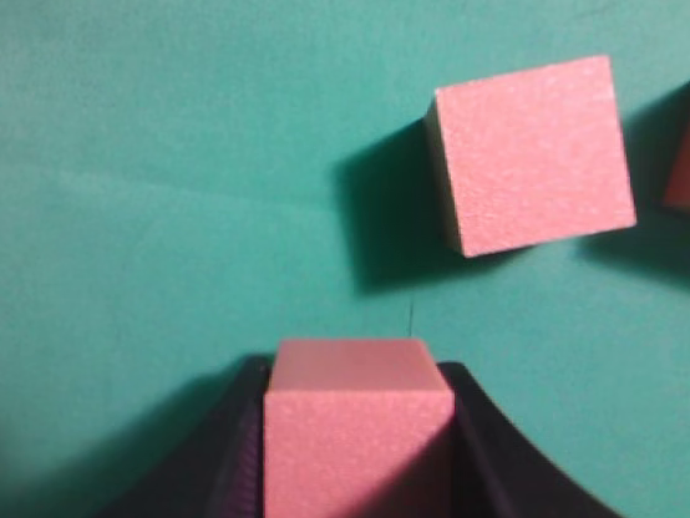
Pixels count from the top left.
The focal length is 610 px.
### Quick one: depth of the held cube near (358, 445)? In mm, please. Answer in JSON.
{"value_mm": 99}

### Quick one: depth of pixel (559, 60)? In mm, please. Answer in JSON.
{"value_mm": 133}

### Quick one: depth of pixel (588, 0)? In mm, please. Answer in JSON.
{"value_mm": 131}

